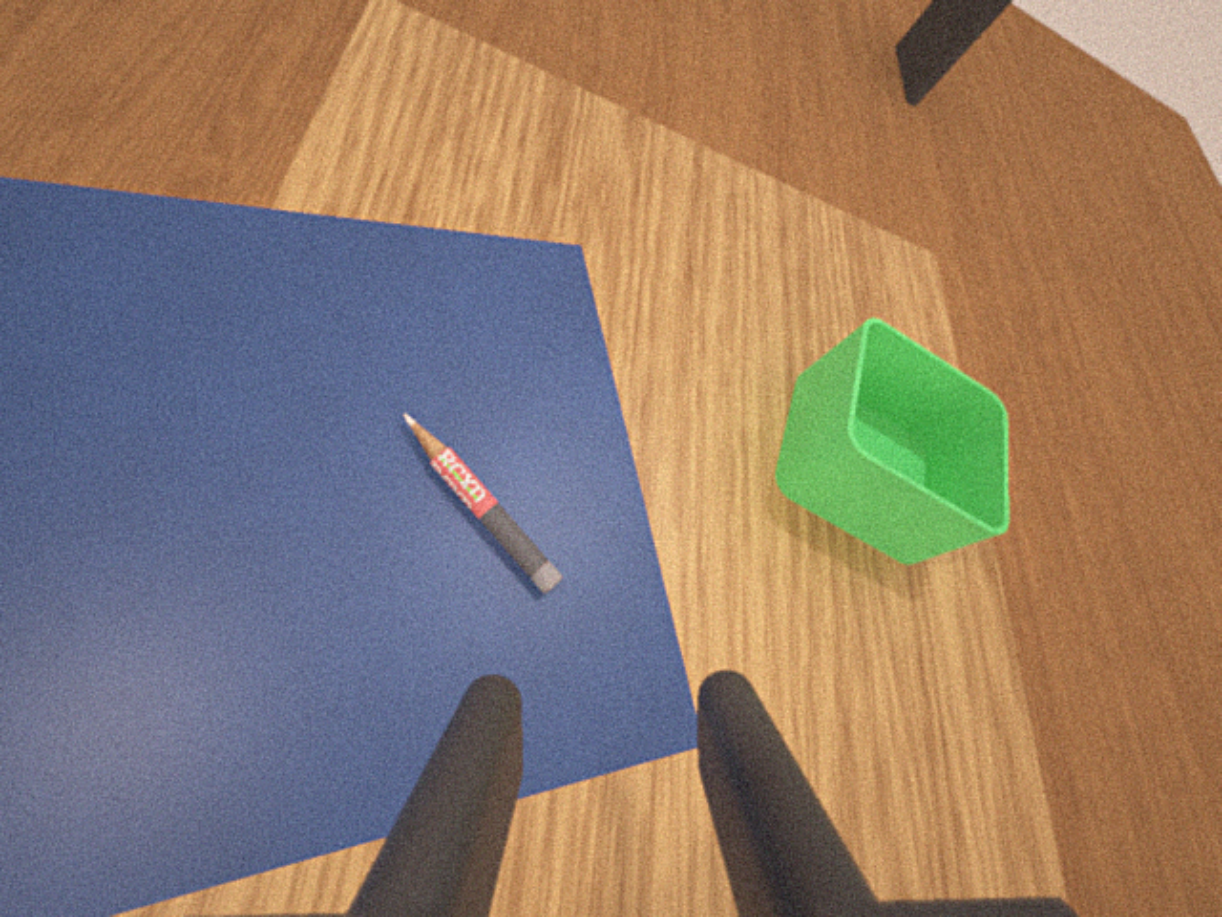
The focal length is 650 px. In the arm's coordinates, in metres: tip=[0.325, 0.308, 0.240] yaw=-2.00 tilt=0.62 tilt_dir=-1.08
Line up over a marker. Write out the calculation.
Marker: at (487, 511)
Going straight down, the gripper lands at: (422, 758)
Error right in the image ≈ 0.019 m
Error up in the image ≈ 0.121 m
Image right, in the arm's axes = (cos(yaw), sin(yaw)) = (cos(-2.00), sin(-2.00)) = (-0.416, -0.909)
Image up, in the arm's axes = (-sin(yaw), cos(yaw)) = (0.909, -0.416)
Move = error right · image right + error up · image up = 0.019 · (-0.416, -0.909) + 0.121 · (0.909, -0.416) = (0.102, -0.068) m
New position = tip + move = (0.325, 0.308) + (0.102, -0.068) = (0.427, 0.240) m
Length of the move = √(0.102² + (-0.068)²) = 0.123 m
Lined up to begin with (within 0.02 m)? 0.123 ≥ 0.02, so no
